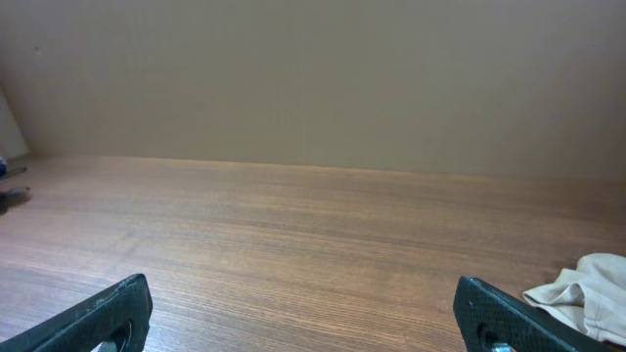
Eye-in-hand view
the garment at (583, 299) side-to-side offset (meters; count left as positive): -0.248
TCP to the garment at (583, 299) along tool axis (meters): 0.143
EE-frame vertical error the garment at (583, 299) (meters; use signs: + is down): 0.151
